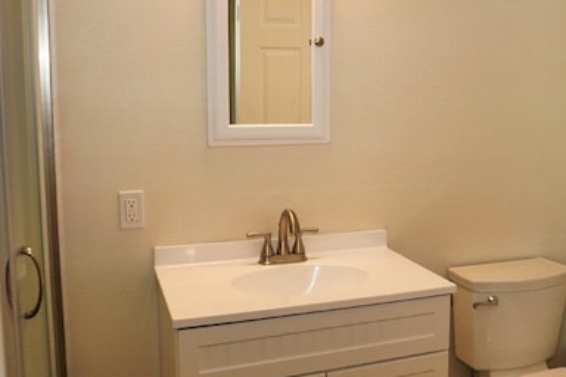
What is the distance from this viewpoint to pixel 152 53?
1857mm

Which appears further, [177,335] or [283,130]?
[283,130]

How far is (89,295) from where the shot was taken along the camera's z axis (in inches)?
75.3

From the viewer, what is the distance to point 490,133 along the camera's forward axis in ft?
7.26

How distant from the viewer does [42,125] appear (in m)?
1.58

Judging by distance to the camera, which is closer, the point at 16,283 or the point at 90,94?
the point at 16,283

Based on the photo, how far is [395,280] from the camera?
1751mm

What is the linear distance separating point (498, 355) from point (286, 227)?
0.92 meters

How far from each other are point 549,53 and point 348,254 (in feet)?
3.74

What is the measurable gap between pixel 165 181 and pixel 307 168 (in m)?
0.47

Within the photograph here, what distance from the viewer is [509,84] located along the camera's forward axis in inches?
86.7

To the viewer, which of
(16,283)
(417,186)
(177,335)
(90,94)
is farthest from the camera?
(417,186)

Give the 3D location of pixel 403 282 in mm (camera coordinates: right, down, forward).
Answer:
(359, 279, 1732)

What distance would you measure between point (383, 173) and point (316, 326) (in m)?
0.73

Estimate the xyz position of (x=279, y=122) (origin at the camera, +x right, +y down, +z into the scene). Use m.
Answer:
(-0.01, -0.22, 1.98)

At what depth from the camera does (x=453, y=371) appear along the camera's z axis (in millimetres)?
2270

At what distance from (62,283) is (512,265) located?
1.59 m

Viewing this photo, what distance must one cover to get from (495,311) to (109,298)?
132cm

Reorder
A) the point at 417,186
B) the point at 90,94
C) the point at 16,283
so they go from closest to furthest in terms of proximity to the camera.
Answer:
1. the point at 16,283
2. the point at 90,94
3. the point at 417,186

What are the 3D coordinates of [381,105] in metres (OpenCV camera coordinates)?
(0.35, -0.30, 2.07)

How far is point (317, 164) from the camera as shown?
2.04 metres

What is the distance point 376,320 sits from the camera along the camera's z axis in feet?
5.36

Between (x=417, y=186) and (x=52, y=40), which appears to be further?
(x=417, y=186)
